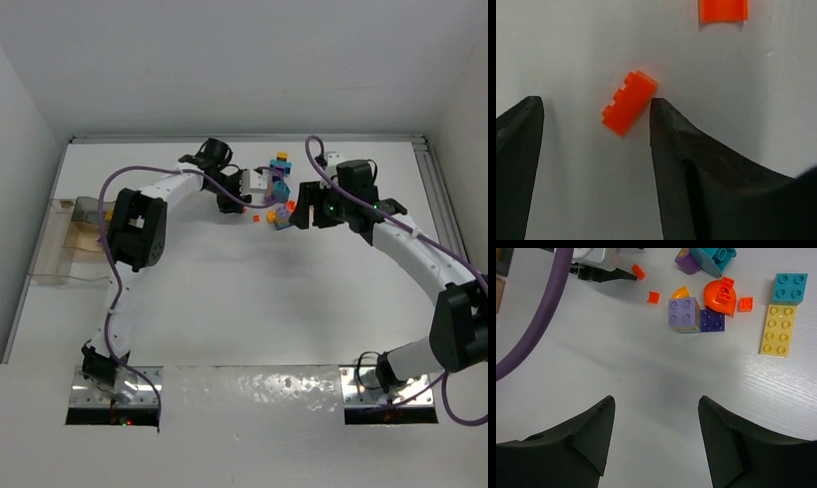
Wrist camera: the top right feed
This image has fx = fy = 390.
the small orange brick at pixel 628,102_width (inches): 0.5
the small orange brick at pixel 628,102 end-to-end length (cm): 2.6
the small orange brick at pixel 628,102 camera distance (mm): 149
